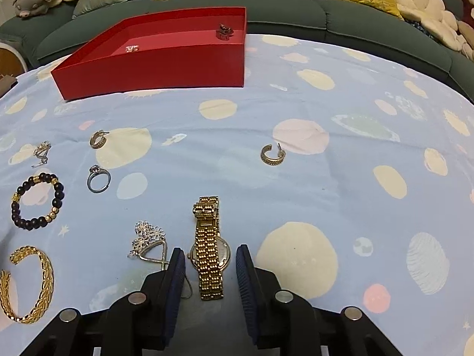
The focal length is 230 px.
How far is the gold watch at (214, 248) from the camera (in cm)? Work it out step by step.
Physical size ≈ 2.1 cm
Endpoints: (191, 248), (229, 248)
Size in the image = 229 - 191 = 38 px
Distance from the camera = focal length × physical size / size in the image = 230 × 2.1 / 38 = 12.7 cm
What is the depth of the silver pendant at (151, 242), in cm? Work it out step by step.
Physical size ≈ 2.2 cm
Endpoints: (145, 261), (158, 226)
Size in the image = √((158 - 145)² + (261 - 226)²) = 37 px
Distance from the camera = focal length × physical size / size in the image = 230 × 2.2 / 37 = 13.7 cm
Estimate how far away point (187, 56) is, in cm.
19.9
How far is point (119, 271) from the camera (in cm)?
12.4
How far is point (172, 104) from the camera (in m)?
0.21
